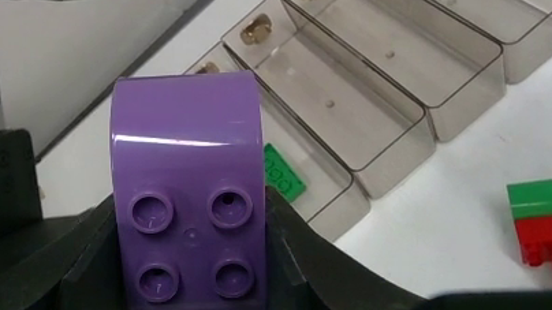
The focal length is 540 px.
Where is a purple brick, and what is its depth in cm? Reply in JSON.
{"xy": [186, 152], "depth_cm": 11.2}
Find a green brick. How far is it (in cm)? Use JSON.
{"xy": [533, 198], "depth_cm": 37.4}
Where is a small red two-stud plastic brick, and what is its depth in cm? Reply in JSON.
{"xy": [539, 234], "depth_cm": 36.8}
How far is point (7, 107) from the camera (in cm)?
75.0
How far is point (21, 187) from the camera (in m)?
0.211
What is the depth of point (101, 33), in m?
0.767
